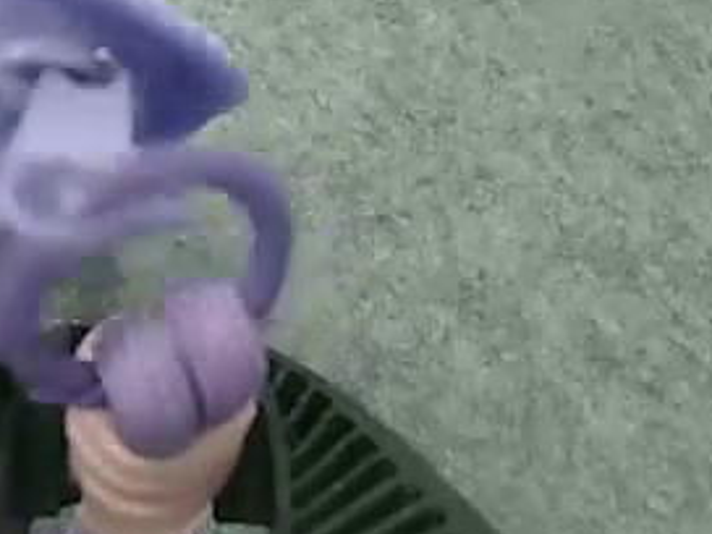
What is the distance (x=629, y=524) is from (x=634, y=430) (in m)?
0.024

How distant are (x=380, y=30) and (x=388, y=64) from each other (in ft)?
0.039

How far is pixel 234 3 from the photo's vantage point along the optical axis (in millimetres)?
330

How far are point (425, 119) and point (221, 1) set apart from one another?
0.067 meters

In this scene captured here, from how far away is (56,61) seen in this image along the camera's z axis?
9.7 cm

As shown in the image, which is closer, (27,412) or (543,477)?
(27,412)

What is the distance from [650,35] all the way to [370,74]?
0.095m

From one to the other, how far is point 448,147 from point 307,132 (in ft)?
0.132

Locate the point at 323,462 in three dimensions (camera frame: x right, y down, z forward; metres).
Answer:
(-0.003, 0.017, 0.108)

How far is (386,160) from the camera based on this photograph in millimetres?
322

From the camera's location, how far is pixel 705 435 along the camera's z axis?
314mm

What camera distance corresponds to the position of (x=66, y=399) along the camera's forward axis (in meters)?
0.111

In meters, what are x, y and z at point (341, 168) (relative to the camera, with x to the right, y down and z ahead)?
(-0.004, -0.026, 0.317)

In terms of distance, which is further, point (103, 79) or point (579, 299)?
point (579, 299)

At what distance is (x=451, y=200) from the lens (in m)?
0.322

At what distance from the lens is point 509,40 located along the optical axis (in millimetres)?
353

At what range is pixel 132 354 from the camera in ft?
0.361

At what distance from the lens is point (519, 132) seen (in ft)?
1.114

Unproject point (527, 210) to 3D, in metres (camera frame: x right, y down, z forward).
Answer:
(0.046, -0.016, 0.328)
